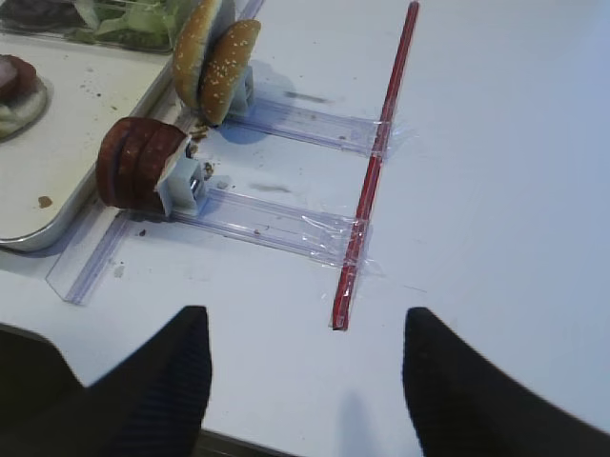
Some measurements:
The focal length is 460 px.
[request] what's the side-to-side gap from the fingers to the red strip
[reply] 26 millimetres right.
[request] The red strip: how far in front of the fingers, along the direction the hand points?
[reply] Approx. 170 millimetres.
